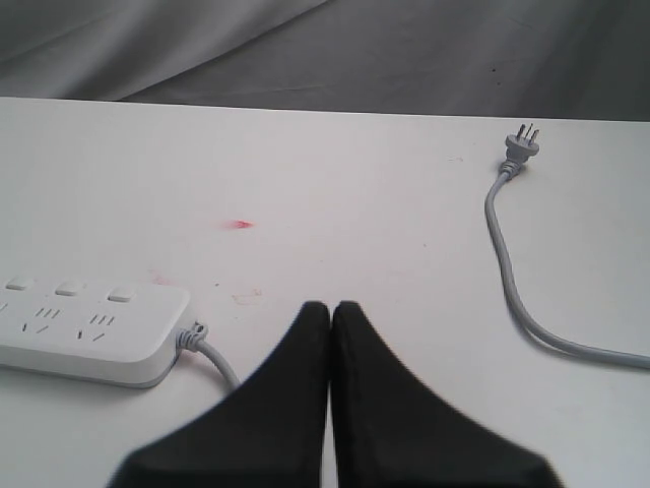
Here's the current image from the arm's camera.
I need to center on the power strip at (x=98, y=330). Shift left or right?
left

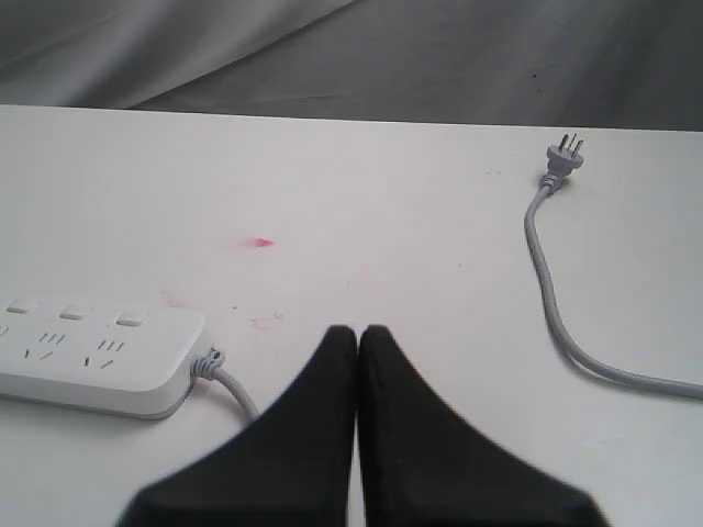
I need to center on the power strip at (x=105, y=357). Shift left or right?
left

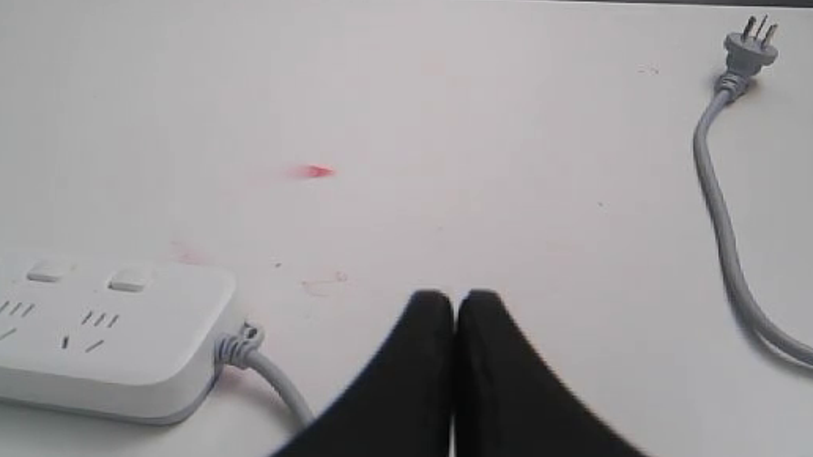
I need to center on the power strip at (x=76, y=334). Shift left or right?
left

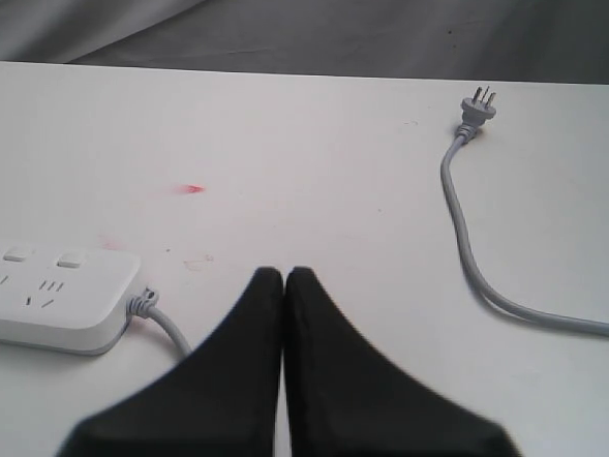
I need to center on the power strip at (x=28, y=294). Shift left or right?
left

